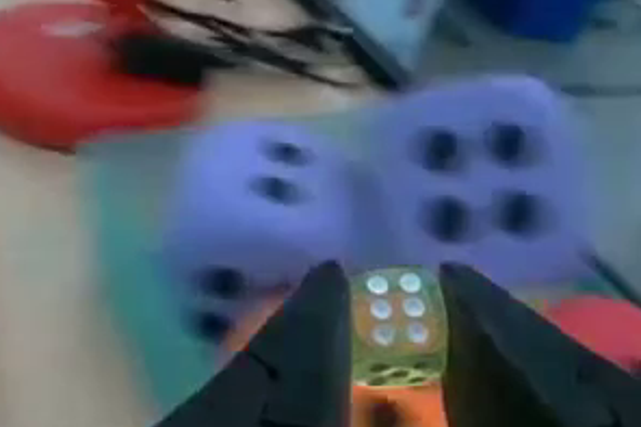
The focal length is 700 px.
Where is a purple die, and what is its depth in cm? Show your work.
Pixel: (475, 137)
Edge pixels: (379, 190), (584, 176)
Span in the image = sqrt((584 - 379)**2 + (190 - 176)**2) = 205 px
Physical span ~ 7.5 cm
Distance from the camera = focal length * physical span / span in the image = 700 * 7.5 / 205 = 25.6 cm
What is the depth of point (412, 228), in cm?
24.9
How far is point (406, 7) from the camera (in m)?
2.234
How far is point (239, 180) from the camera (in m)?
0.258
